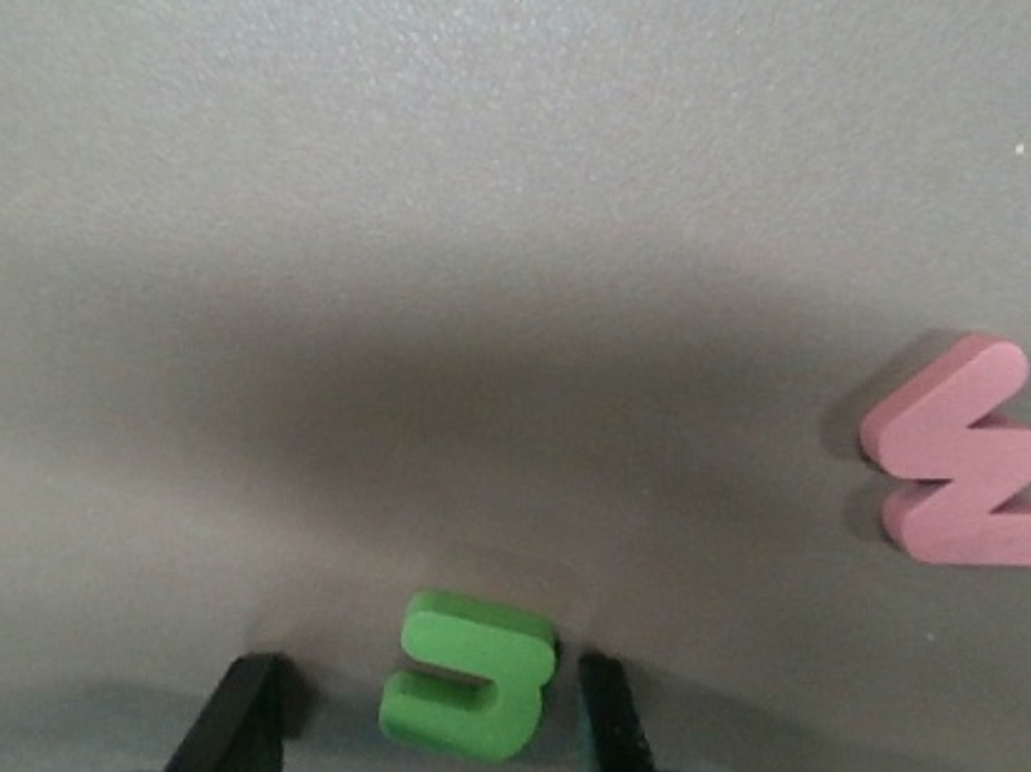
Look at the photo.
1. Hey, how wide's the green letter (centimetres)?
Around 2.2 cm.
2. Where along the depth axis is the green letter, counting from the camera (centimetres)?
Around 14.8 cm.
